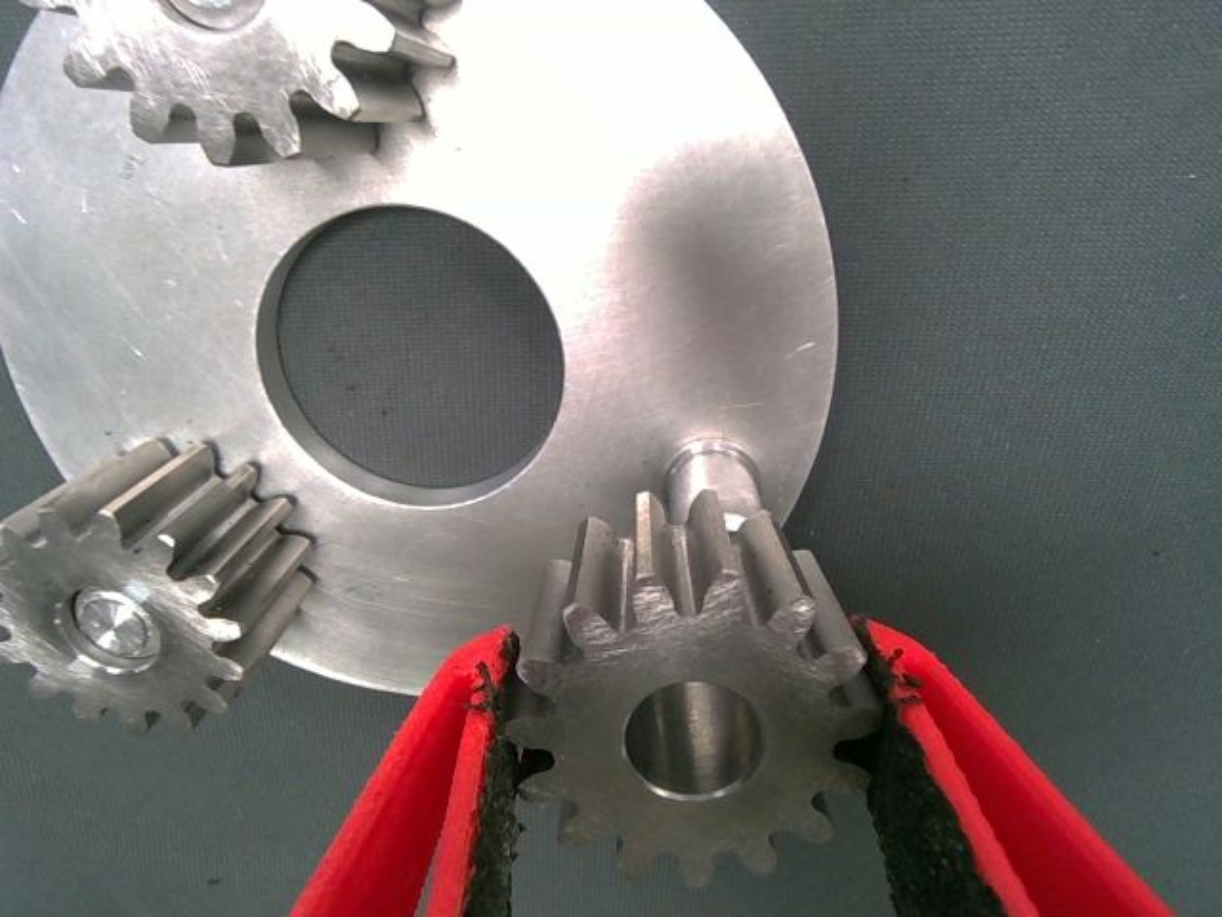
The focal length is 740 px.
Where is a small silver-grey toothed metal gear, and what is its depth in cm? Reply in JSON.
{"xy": [149, 581], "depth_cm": 11.0}
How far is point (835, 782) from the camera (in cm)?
8.3
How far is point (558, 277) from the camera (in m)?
0.115
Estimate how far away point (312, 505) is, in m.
0.134
